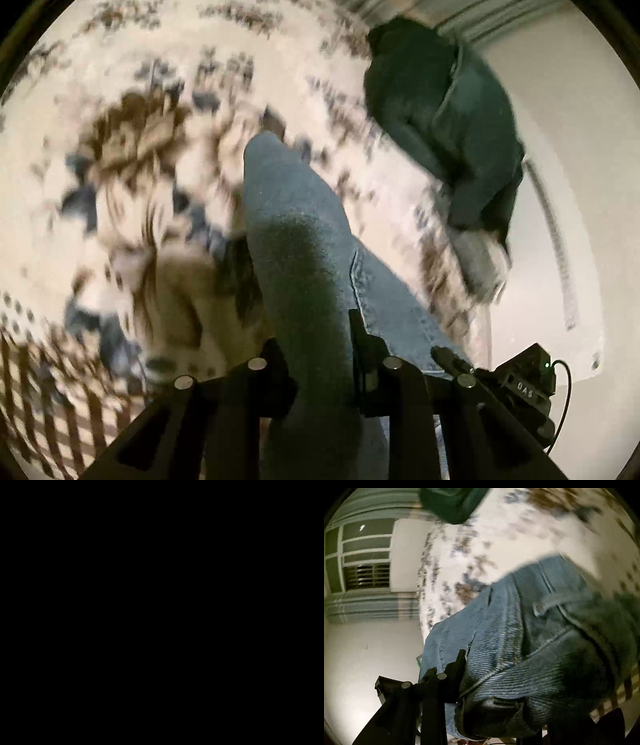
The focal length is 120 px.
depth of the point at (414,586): 7 ft
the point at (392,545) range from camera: 4 ft
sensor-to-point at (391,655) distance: 6 ft
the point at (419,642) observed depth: 7 ft
